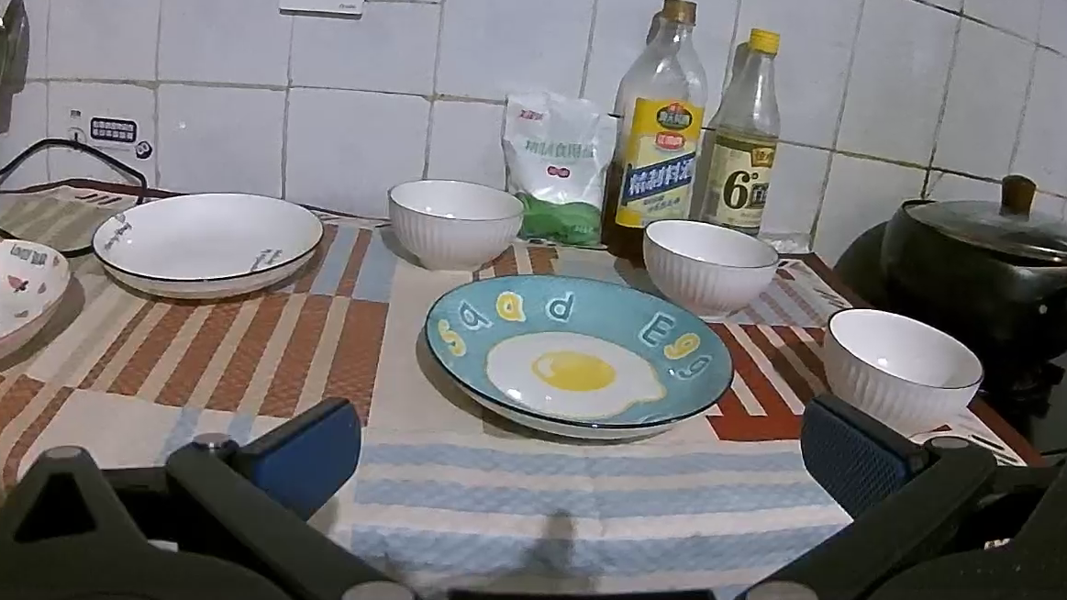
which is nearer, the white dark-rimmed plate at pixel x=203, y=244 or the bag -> Going with the white dark-rimmed plate.
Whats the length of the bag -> About 14.7 cm, I think.
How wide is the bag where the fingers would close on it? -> My estimate is 10.1 cm.
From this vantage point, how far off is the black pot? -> The black pot sits about 54.8 cm away.
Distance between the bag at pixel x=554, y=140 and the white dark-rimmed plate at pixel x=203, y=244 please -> About 35.6 cm, straight-line.
